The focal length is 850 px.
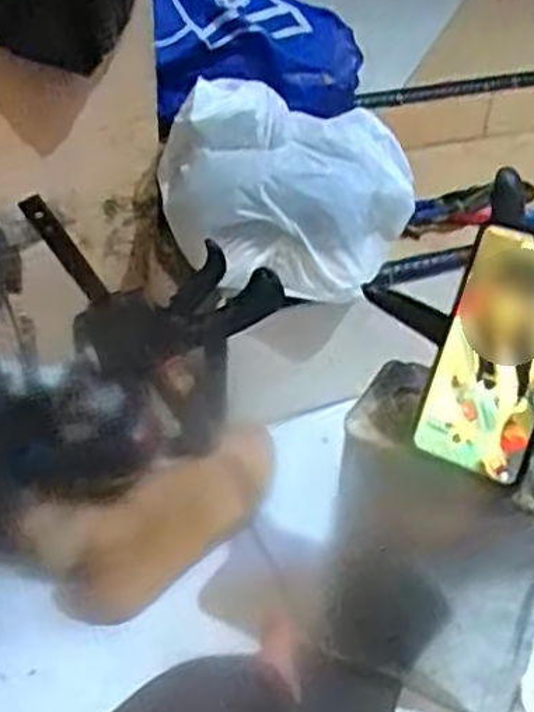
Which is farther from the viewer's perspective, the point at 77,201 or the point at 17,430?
the point at 77,201

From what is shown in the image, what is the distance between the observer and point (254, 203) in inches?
31.87

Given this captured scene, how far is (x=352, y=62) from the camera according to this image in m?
1.068

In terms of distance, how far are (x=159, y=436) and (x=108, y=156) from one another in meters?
0.317

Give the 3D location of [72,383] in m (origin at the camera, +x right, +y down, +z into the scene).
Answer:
(-0.171, 0.024, 0.755)

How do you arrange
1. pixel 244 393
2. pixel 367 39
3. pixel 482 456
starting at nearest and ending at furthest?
1. pixel 482 456
2. pixel 244 393
3. pixel 367 39

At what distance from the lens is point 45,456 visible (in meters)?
0.760

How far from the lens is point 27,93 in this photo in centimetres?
80.4

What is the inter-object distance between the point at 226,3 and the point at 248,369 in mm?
453

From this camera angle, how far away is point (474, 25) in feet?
5.173

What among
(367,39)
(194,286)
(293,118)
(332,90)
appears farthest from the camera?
(367,39)

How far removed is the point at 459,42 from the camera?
157.9 cm

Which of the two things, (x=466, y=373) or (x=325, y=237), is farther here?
(x=325, y=237)

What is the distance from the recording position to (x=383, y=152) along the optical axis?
86.8cm

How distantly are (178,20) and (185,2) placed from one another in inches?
0.92

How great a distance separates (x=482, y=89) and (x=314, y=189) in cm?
54.6

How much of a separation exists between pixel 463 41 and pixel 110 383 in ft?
3.758

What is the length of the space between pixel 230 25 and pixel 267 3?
0.226ft

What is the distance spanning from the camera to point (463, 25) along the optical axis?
1574 mm

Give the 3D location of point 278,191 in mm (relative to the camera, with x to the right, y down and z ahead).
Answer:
(11, -156, 802)

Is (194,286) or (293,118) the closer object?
(194,286)

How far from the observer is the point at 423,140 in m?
1.189

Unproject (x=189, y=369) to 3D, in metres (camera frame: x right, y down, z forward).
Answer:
(-0.081, 0.014, 0.903)
